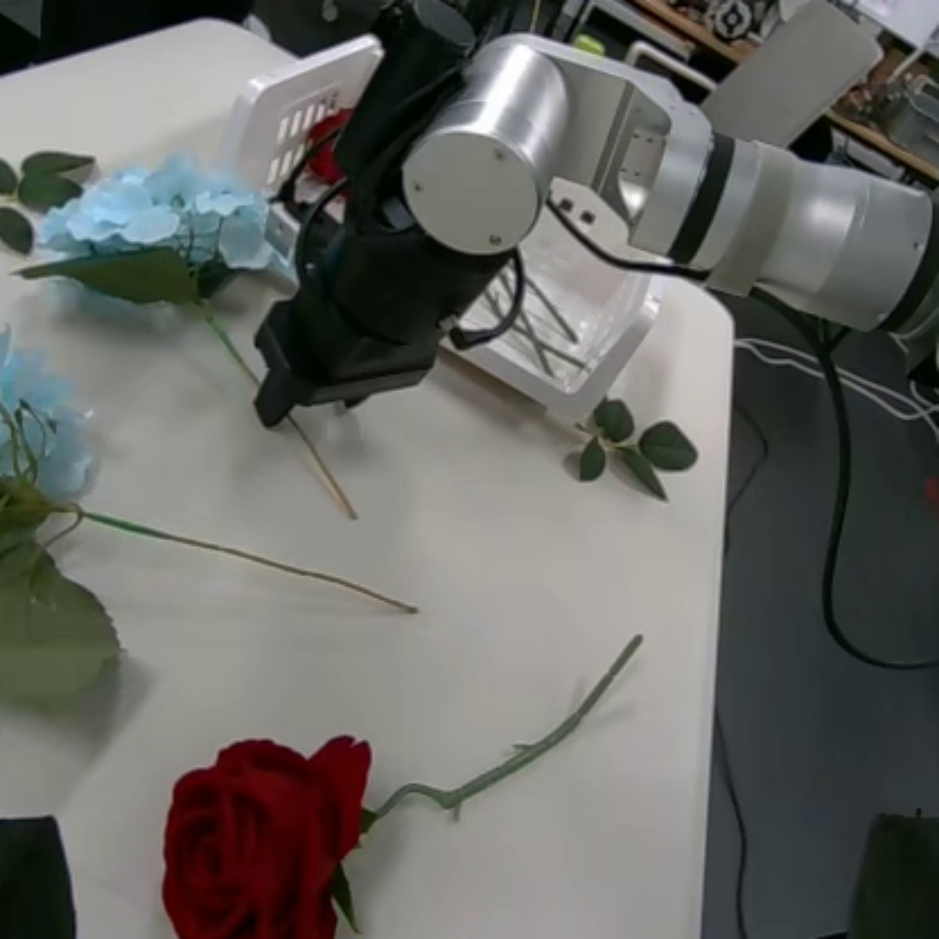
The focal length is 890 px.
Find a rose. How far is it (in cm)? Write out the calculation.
Location: (258, 852)
Opposite edges: (163, 854), (348, 854)
Apparent size = 348 - 163 = 185 px
Real size ≈ 7.3 cm
Depth = focal length * real size / apparent size = 890 * 7.3 / 185 = 35.1 cm
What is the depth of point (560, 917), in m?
0.43
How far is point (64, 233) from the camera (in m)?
0.56
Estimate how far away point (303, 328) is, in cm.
51.3
